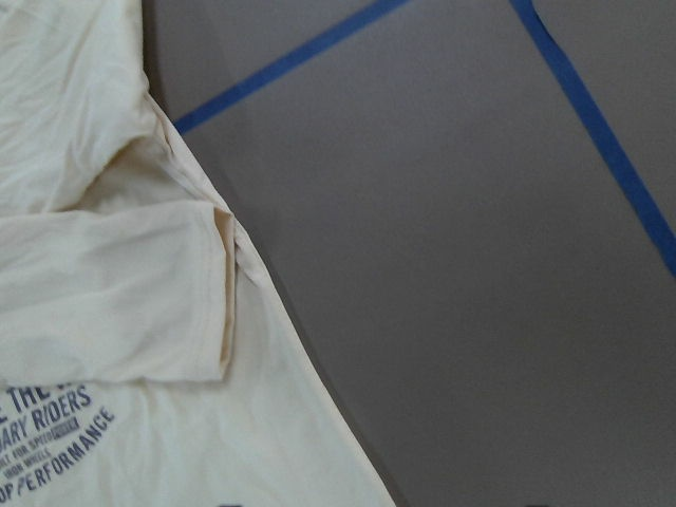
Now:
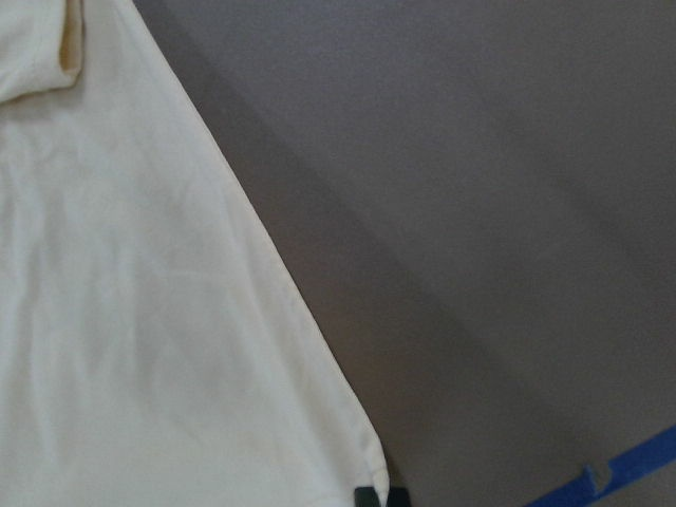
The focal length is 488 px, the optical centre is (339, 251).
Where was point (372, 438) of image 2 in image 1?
out of view
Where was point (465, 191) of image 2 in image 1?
[538, 463]
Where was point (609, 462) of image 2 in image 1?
out of view
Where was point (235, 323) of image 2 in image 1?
out of view
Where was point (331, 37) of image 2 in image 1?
[427, 305]
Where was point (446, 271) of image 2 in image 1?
out of view
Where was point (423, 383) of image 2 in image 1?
out of view
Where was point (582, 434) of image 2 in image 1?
out of view
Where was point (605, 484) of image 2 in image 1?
out of view
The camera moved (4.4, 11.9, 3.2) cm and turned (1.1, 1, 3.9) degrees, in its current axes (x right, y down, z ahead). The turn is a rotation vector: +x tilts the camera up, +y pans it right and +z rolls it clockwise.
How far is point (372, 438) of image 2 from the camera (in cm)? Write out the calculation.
Same point in image 1: out of view, so can't triangulate
Depth by eye ~ 17.7 cm
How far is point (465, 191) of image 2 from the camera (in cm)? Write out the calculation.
Same point in image 1: (538, 463)
Lens distortion: small
With the camera's turn undone = (538, 463) rotated by (-1.1, -1, -3.9) degrees = (544, 459)
Disparity in y = 459 - 191 = 268 px
Pixels from centre = 459 - 251 = 208 px
Depth = (focal length * move down - pixels from centre * move ahead) / disparity = (488 * 11.9 - 208 * 3.2) / 268 = (5807.2 - 665.6) / 268 = 5141.6 / 268 = 19.2 cm
